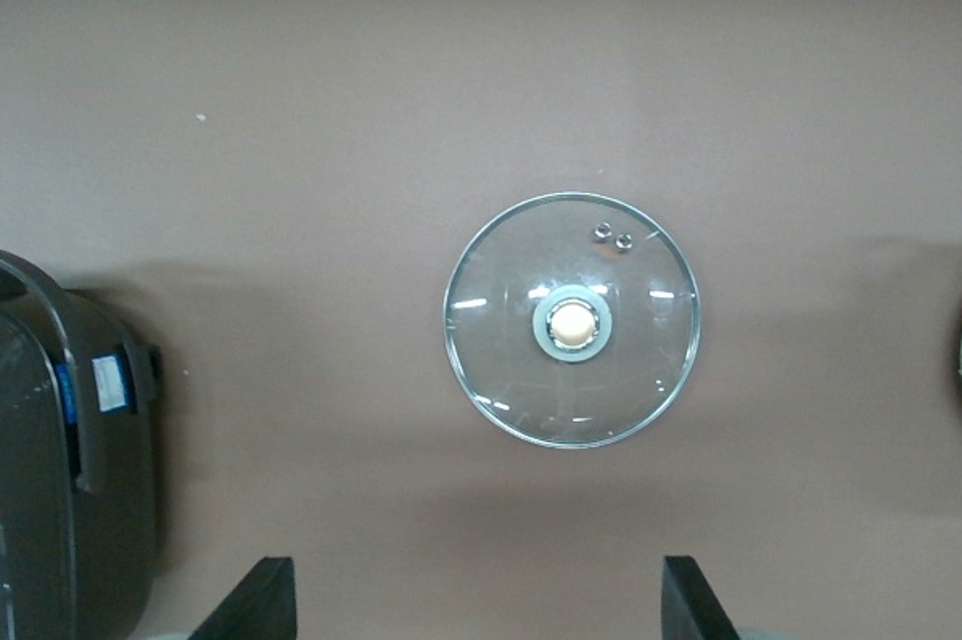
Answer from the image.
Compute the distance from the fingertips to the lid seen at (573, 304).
About 39.5 cm from the lid seen at (573, 304).
